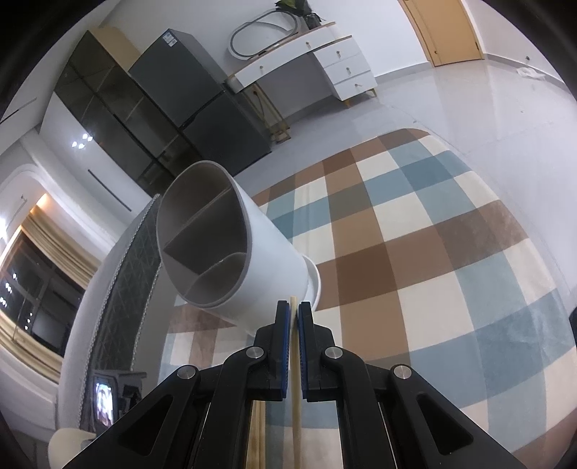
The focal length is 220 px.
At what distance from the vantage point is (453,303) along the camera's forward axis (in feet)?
0.53

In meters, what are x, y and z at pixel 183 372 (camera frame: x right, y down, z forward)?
(-0.038, 0.042, 0.062)

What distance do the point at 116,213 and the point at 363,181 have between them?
9.257ft

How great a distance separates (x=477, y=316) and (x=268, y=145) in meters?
1.77

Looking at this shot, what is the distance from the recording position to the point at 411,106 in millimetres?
1064

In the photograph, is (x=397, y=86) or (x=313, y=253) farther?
(x=397, y=86)

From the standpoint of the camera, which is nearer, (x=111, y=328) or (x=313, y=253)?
(x=313, y=253)

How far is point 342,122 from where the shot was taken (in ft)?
4.45

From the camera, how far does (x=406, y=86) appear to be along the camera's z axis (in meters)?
1.29

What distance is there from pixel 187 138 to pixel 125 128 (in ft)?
2.31

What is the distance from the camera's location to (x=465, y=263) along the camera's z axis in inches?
6.74

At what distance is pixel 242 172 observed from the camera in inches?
68.12

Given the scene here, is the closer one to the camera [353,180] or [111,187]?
[353,180]

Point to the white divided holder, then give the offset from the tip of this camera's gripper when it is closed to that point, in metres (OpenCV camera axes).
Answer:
(230, 260), offset (-0.052, -0.028, 0.046)

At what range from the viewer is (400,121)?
101.2 centimetres

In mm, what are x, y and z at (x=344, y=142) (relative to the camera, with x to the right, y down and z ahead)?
(293, -624, 1158)

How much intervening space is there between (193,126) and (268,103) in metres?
0.71

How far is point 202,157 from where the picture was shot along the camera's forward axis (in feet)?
5.63
